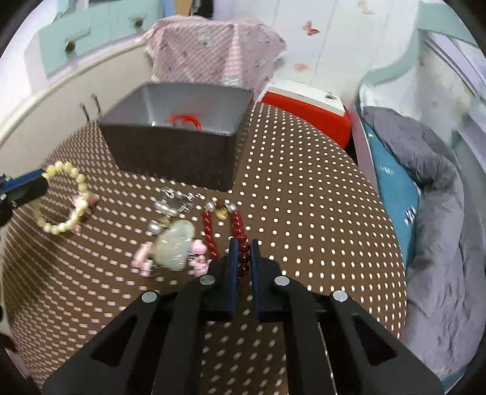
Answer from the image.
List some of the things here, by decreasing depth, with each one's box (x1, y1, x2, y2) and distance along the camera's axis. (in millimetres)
1. pink checkered cloth: [143, 15, 286, 99]; 649 mm
2. red string: [166, 115, 202, 131]; 221 mm
3. dark brown box: [99, 83, 253, 191]; 138 mm
4. pale green stone: [155, 220, 195, 271]; 132 mm

